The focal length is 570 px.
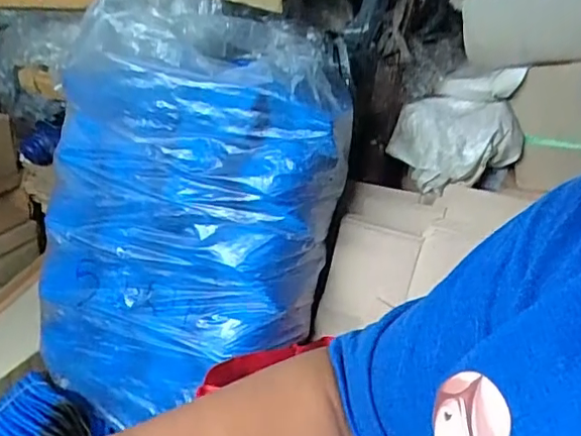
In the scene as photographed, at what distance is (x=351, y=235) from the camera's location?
2.298ft

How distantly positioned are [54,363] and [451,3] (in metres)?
0.700

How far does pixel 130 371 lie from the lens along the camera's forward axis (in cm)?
69.4

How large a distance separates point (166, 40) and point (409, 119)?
31.6 cm

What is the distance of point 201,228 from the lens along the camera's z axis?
0.627 m

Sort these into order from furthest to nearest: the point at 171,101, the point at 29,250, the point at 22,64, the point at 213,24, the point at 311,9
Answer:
the point at 29,250 > the point at 22,64 > the point at 311,9 > the point at 213,24 > the point at 171,101

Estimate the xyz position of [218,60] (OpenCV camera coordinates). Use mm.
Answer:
(-82, -180, 646)

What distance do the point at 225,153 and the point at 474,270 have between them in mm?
377

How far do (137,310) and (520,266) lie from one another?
53.9 centimetres

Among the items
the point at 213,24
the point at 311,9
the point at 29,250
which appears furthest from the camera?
the point at 29,250

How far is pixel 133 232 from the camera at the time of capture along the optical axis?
660mm

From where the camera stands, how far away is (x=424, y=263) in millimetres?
711

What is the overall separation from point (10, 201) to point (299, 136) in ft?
2.109

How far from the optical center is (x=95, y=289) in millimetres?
707

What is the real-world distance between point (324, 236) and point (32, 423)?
43.9 centimetres

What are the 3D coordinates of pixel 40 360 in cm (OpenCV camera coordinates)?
(-36.6, 20.9, 83.5)

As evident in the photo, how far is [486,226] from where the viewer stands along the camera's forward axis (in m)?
0.712

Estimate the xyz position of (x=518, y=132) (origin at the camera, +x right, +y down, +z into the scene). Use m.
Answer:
(0.286, -0.107, 0.703)

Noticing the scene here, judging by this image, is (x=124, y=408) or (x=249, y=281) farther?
(x=124, y=408)

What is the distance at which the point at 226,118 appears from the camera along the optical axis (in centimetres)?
58.0

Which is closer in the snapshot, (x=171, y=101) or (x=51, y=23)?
(x=171, y=101)

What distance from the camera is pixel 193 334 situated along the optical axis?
64.4 centimetres
